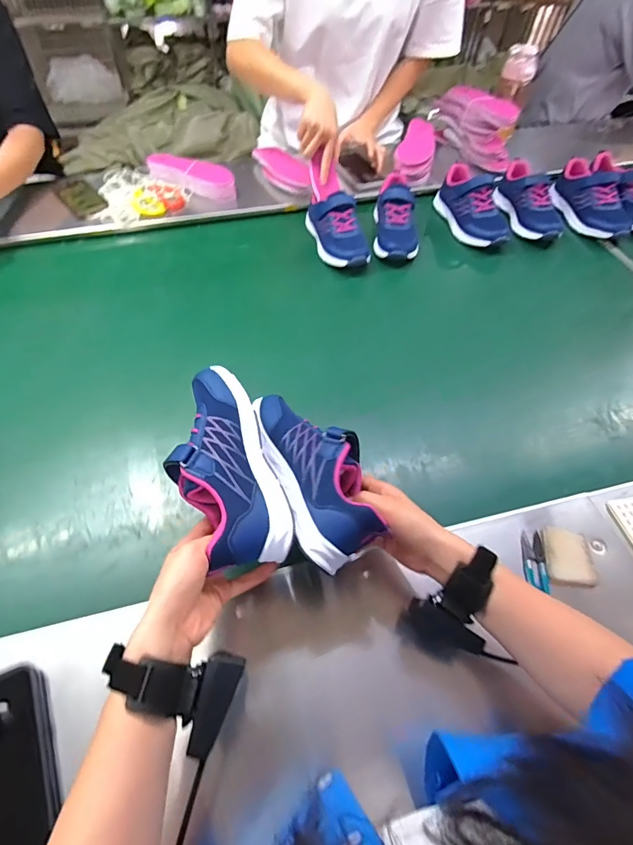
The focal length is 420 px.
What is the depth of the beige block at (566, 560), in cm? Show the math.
Edges: (567, 529), (567, 585)
Physical span across the view ~ 6.5 cm
Span in the image = 585 - 529 = 56 px
Depth = focal length * physical span / span in the image = 420 * 6.5 / 56 = 48.8 cm
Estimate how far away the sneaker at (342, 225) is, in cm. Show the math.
Edges: (330, 194), (354, 268)
Physical span across the view ~ 15.6 cm
Span in the image = sqrt((354 - 330)**2 + (268 - 194)**2) = 78 px
Depth = focal length * physical span / span in the image = 420 * 15.6 / 78 = 84.0 cm
